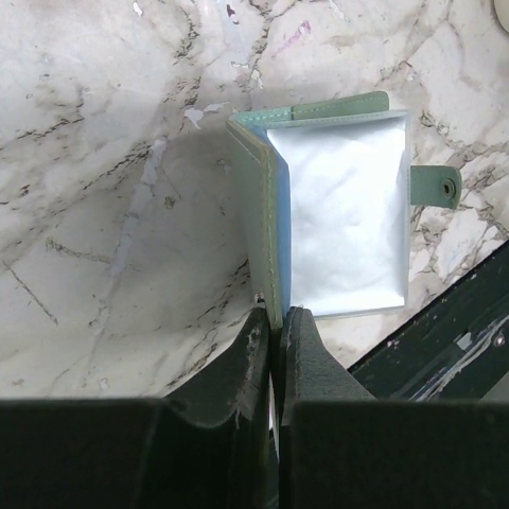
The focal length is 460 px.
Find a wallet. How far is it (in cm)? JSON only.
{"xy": [330, 186], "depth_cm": 18.7}
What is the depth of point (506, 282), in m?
0.378
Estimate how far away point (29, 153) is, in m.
0.163
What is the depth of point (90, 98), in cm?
17.0
